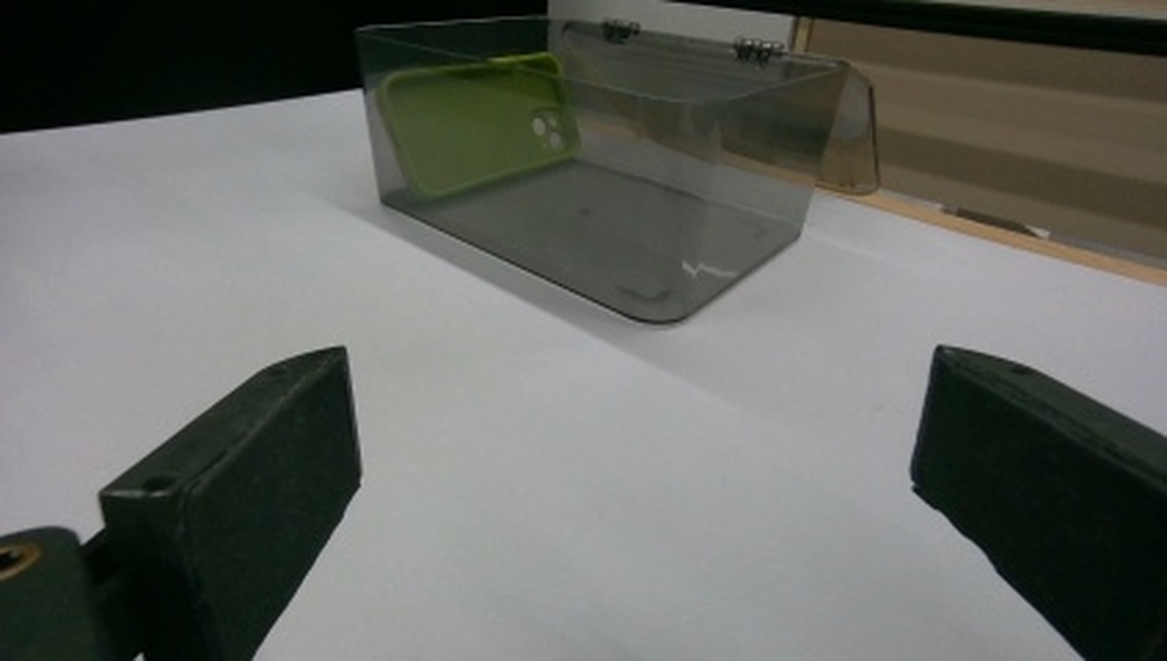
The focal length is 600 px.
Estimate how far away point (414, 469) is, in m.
0.194
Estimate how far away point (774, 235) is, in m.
0.320
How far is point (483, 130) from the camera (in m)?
0.284
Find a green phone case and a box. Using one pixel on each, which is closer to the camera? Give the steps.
Green phone case: pixel (480, 122), depth ≈ 28.3 cm
Box: pixel (606, 147), depth ≈ 24.1 cm
Compare the depths: 24.1 < 28.3
Closer: box
